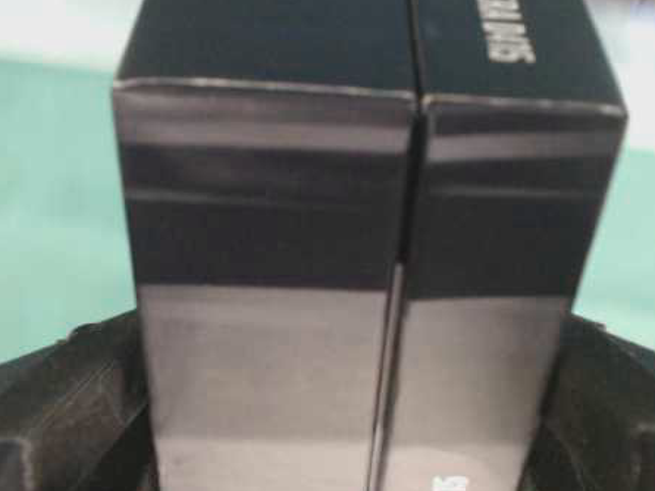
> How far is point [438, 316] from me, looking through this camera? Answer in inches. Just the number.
4
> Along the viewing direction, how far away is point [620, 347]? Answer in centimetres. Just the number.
12
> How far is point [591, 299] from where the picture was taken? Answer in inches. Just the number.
18
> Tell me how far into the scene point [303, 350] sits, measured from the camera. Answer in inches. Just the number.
4
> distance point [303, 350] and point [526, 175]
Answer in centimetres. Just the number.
3
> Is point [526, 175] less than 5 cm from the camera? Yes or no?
no
